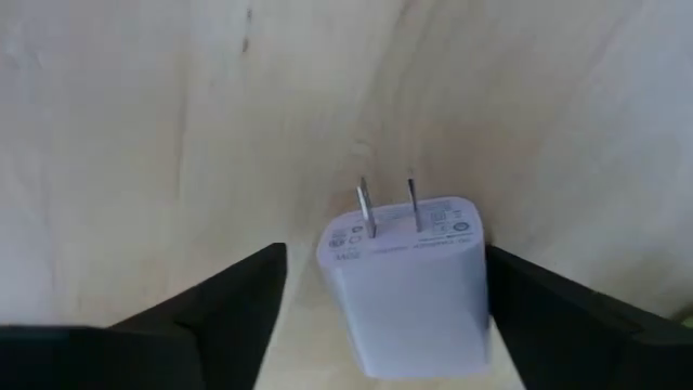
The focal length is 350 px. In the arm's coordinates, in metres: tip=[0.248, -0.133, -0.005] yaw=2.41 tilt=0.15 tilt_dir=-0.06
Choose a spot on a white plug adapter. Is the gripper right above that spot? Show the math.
White plug adapter: pixel (405, 275)
Going straight down, the gripper lands at: (382, 259)
Offset right in the picture ≈ 0.006 m
Offset up in the picture ≈ 0.011 m (measured in the arm's xy plane; from this camera angle, the point appears below the landing spot)
Picture right, in the arm's axes = (cos(yaw), sin(yaw)) = (cos(2.41), sin(2.41)) = (-0.744, 0.668)
Picture up, in the arm's axes = (-sin(yaw), cos(yaw)) = (-0.668, -0.744)
Move = offset right * picture right + offset up * picture up = 0.006 * (-0.744, 0.668) + 0.011 * (-0.668, -0.744) = (-0.012, -0.004) m
Target = tip + move = (0.248, -0.133) + (-0.012, -0.004) = (0.236, -0.137) m
Length of the move = sqrt((-0.012)^2 + (-0.004)^2) = 0.013 m
Lined up (within 0.02 m)? 0.013 < 0.02, so yes
